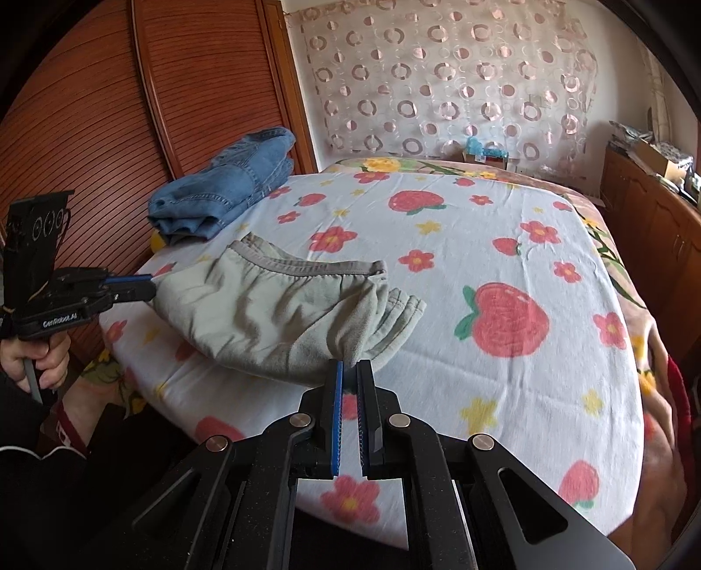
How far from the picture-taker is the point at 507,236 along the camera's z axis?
26.3 cm

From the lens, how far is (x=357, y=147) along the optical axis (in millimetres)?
1745

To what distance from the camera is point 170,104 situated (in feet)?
2.231

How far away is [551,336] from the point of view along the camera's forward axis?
0.562 feet

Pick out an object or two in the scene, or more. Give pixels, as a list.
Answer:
- wooden wardrobe [110, 110]

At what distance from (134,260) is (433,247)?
0.937 meters

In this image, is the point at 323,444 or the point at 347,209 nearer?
the point at 323,444

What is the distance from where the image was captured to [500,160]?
52.89 inches

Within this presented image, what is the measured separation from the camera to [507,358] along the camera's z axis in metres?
0.170

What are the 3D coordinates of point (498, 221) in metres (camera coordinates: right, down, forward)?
(0.187, -0.105, 0.284)

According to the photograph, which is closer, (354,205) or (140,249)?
(354,205)

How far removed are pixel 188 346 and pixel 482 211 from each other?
36.8 cm

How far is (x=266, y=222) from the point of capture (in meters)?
0.394

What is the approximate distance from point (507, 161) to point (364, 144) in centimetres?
95.9

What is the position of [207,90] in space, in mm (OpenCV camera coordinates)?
(-528, -881, 790)

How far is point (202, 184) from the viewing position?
395mm

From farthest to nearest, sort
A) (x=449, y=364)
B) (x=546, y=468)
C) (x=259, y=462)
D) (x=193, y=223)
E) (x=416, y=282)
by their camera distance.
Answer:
(x=193, y=223)
(x=416, y=282)
(x=449, y=364)
(x=546, y=468)
(x=259, y=462)

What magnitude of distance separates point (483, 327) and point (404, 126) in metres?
1.801
